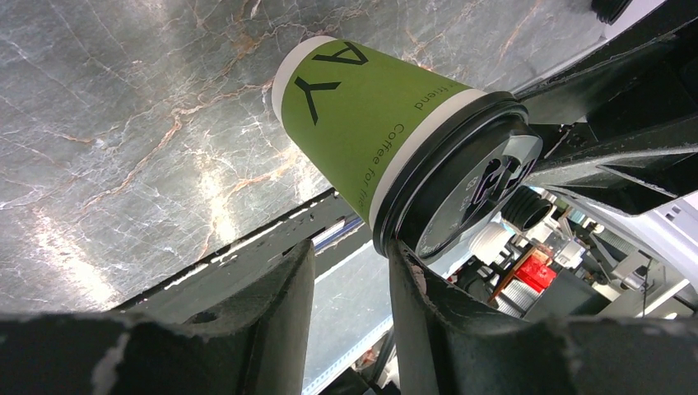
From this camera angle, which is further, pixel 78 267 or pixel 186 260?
pixel 186 260

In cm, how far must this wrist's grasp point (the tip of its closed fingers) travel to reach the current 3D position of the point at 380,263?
35.2

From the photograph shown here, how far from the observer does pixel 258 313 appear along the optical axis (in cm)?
7.4

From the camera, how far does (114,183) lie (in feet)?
0.551

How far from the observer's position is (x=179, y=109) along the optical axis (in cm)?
16.8

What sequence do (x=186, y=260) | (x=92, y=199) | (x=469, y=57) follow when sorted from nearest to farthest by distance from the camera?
(x=92, y=199)
(x=186, y=260)
(x=469, y=57)

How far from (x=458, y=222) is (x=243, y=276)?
19.4 centimetres

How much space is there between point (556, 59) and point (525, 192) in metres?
0.351

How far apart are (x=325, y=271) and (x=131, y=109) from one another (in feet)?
0.880

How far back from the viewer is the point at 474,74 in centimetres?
35.4

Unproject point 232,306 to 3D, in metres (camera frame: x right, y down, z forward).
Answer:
(-0.027, 0.024, 0.079)

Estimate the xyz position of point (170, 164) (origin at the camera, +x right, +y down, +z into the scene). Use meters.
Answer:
(-0.095, -0.017, 0.183)

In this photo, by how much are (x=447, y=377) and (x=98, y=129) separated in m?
0.165

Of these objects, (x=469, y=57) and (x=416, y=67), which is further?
(x=469, y=57)

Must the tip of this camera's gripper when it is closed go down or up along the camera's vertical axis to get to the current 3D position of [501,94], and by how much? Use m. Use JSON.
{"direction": "up", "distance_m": 0.059}

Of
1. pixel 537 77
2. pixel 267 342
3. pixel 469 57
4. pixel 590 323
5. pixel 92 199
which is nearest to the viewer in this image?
pixel 590 323

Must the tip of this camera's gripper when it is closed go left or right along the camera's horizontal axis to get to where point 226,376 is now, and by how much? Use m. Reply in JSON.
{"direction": "left", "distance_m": 0.017}

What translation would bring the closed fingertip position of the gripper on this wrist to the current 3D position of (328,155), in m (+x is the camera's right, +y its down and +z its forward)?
(-0.010, -0.039, 0.017)

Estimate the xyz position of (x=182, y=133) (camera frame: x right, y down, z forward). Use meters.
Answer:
(-0.086, -0.032, 0.177)

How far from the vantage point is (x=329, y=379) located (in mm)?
704

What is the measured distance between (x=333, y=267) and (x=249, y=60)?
0.851ft

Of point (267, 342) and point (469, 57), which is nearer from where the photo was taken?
point (267, 342)

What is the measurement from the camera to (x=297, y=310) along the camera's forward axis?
100 millimetres

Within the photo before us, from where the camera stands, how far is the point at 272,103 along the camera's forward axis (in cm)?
20.3

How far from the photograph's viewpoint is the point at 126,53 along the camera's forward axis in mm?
139

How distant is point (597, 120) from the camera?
216 millimetres

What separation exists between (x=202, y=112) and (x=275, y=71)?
4.4 centimetres
